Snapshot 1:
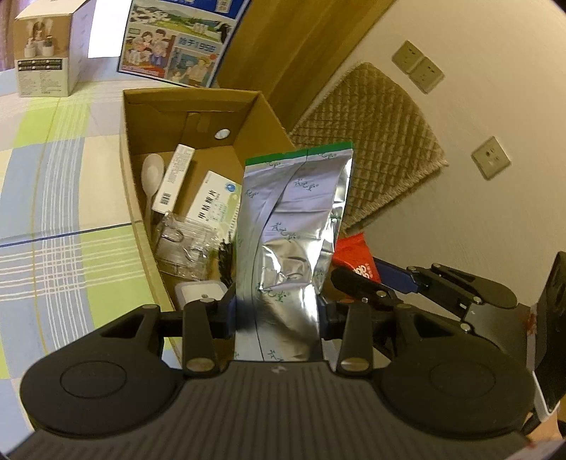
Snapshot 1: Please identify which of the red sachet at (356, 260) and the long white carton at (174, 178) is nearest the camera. red sachet
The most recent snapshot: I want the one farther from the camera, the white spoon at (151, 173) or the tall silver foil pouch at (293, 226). white spoon
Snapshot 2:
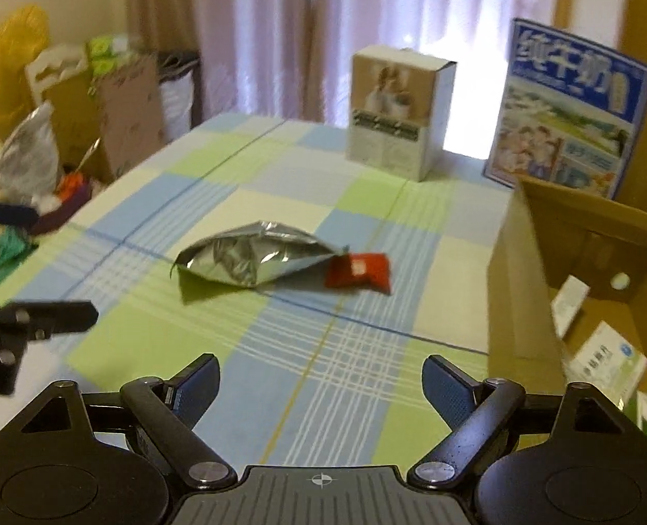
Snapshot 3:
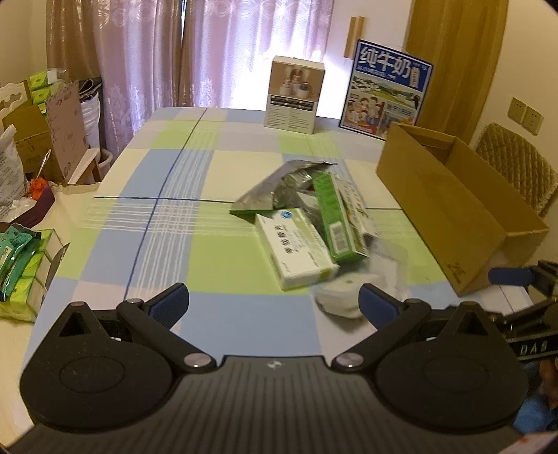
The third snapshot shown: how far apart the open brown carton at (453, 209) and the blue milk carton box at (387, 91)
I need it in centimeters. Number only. 44
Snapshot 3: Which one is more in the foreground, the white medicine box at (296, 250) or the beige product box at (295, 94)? white medicine box
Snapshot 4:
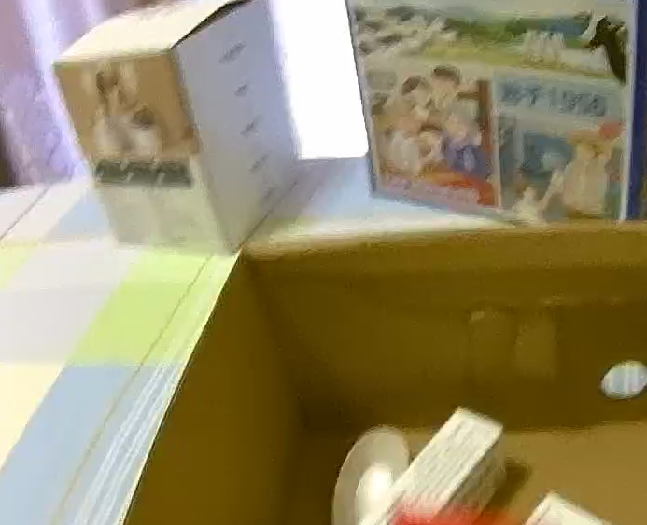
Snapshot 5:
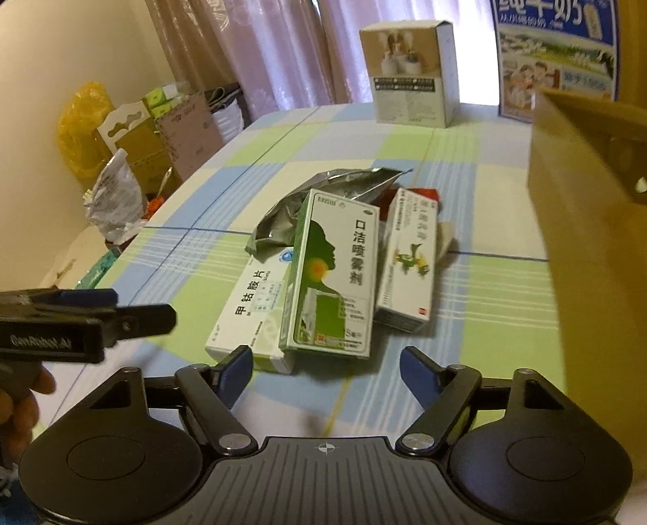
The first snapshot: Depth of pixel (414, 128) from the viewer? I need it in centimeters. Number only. 58
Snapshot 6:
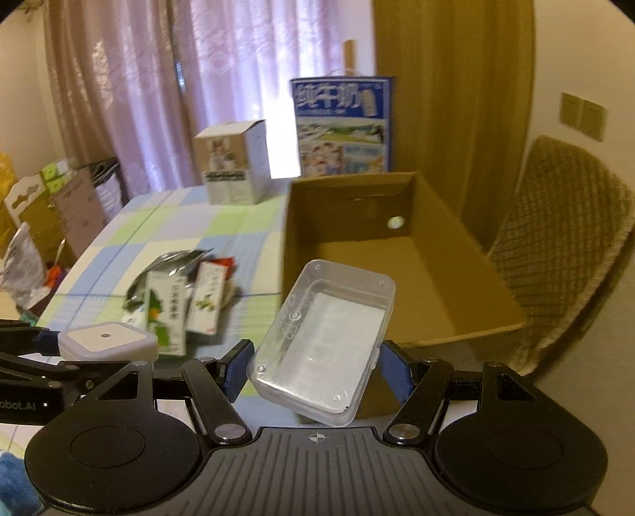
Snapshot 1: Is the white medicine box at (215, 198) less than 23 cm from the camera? No
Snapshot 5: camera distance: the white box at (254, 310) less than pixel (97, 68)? Yes
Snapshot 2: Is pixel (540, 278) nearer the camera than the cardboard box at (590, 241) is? Yes
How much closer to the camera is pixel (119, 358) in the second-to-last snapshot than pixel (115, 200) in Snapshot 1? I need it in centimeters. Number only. 5
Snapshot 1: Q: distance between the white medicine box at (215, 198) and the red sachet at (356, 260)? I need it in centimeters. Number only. 23
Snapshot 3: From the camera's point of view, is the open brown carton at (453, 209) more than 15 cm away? Yes
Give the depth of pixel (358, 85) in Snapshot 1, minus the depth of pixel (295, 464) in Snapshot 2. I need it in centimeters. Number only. 43
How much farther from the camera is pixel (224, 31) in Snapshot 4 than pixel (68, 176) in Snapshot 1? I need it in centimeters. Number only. 21
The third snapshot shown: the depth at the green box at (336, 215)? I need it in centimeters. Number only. 30
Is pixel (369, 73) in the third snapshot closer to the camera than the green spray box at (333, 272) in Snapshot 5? No
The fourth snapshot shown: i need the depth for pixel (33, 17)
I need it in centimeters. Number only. 144
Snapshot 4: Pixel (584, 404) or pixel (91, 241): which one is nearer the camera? pixel (584, 404)
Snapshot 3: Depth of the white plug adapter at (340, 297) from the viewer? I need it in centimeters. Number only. 24
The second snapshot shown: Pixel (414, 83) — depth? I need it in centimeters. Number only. 47
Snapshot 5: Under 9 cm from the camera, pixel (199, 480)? Yes
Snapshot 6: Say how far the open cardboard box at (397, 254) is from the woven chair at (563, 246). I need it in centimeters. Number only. 45
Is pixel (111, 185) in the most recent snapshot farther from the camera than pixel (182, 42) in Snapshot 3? Yes
